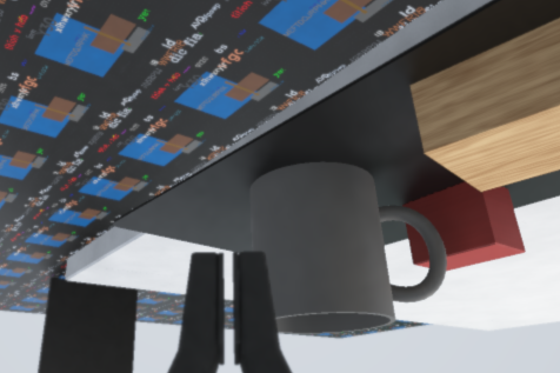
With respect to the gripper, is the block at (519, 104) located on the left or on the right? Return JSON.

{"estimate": "right"}

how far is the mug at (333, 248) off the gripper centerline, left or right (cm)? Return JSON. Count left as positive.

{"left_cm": -6.0}

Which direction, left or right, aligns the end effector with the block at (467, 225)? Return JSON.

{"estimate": "right"}

